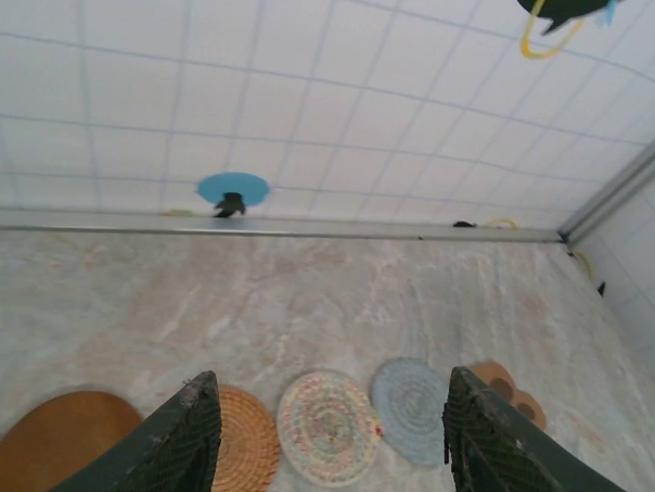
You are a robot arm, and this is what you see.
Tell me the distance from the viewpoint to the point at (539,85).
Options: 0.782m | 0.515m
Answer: 0.515m
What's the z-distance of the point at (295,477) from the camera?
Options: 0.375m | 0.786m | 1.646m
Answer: 0.375m
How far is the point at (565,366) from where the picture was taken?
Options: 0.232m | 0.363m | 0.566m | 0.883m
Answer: 0.566m
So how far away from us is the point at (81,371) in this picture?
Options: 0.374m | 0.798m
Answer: 0.374m
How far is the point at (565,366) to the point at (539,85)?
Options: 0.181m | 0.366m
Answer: 0.366m
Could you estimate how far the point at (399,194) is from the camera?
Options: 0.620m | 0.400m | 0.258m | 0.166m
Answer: 0.620m
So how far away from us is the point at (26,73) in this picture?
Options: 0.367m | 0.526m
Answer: 0.367m
